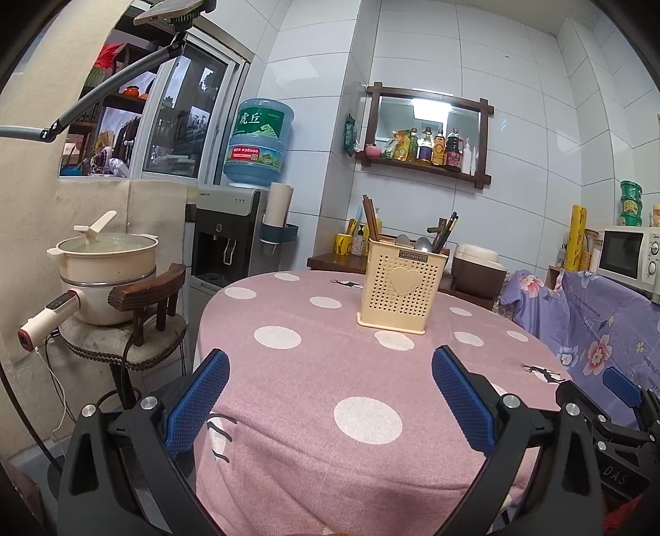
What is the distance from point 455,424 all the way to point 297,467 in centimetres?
17.1

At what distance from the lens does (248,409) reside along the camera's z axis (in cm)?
20.7

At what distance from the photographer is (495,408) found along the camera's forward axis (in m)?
0.06

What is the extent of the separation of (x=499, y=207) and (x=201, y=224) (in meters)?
1.51

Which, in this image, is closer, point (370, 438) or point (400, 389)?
point (370, 438)

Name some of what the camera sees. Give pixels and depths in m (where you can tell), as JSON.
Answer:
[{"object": "round pink polka-dot table", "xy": [330, 371], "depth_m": 0.299}, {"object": "water dispenser", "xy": [230, 238]}, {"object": "cream pot", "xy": [105, 271]}, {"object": "cream perforated utensil holder", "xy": [399, 285], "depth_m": 0.432}]

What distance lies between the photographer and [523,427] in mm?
49

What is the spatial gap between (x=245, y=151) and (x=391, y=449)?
104.0 centimetres

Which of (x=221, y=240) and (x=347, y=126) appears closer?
(x=221, y=240)

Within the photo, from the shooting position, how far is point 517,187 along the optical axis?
1.08 metres

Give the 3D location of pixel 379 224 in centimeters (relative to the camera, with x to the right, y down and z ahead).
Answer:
(26.6, -28.6, 135.6)

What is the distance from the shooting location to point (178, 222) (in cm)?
91.8

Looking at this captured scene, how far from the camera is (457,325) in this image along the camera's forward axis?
525 millimetres

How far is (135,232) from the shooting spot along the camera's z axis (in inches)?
28.50

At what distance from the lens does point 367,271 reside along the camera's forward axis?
444mm

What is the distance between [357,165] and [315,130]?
1.378 feet

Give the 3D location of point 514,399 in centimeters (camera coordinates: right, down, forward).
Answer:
(6.3, 4.2, 6.2)

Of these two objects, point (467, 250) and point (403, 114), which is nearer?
point (467, 250)
